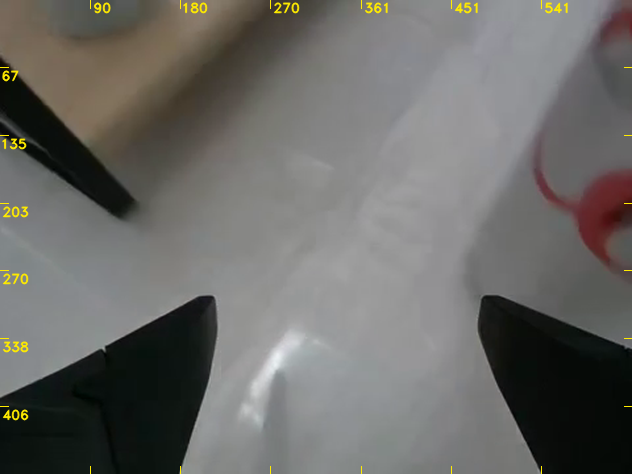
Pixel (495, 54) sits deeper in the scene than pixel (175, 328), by 139 mm.
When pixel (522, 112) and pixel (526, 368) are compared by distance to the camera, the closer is pixel (526, 368).
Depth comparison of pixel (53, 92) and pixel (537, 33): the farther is pixel (537, 33).
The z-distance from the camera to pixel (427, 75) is 214 mm.
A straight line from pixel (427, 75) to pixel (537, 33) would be 74 mm long.
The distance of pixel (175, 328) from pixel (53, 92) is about 144 mm.
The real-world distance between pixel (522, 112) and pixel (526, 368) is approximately 154 mm.
